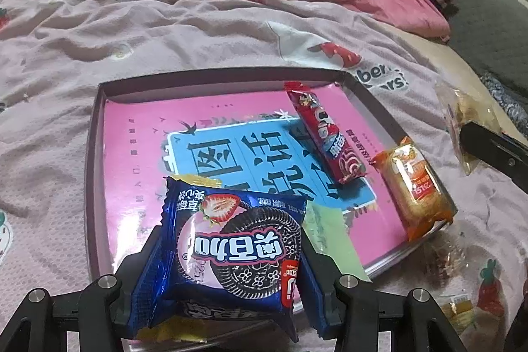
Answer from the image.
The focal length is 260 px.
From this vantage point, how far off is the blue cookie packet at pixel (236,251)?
3.6in.
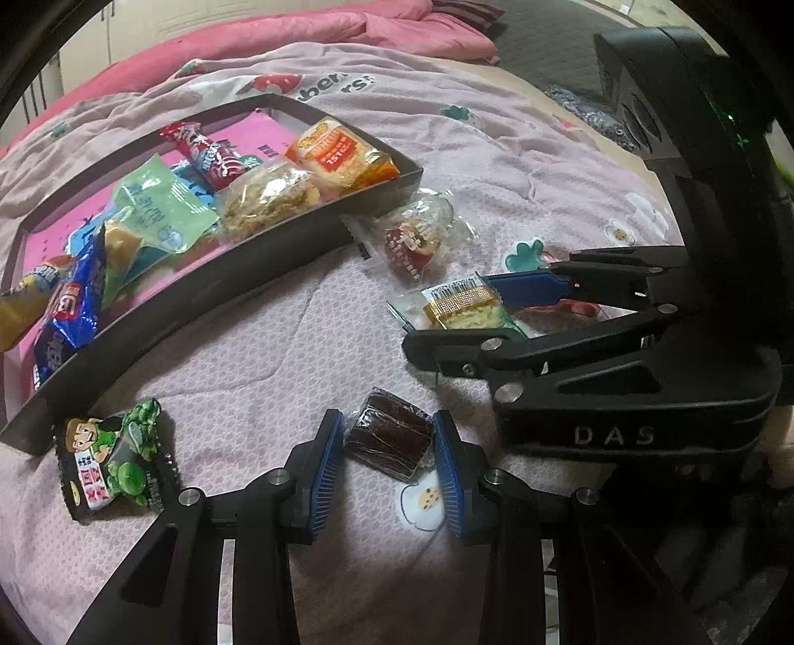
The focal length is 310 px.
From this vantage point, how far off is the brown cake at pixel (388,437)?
4.2in.
